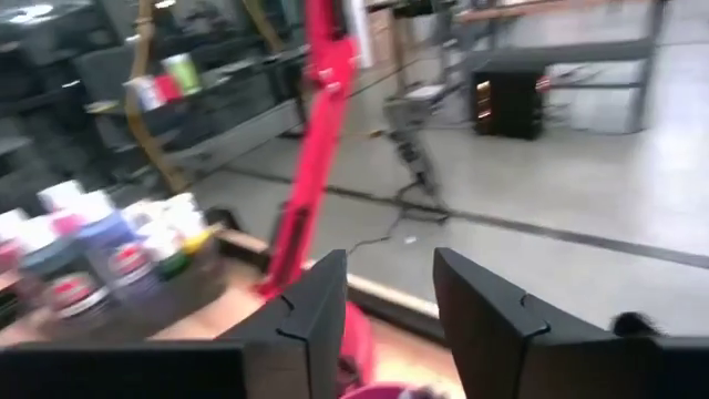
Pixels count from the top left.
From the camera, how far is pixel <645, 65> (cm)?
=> 223.0 cm
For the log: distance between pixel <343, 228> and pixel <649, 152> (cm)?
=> 183.0 cm
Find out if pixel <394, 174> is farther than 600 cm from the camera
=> No
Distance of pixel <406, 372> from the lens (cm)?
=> 31.6 cm
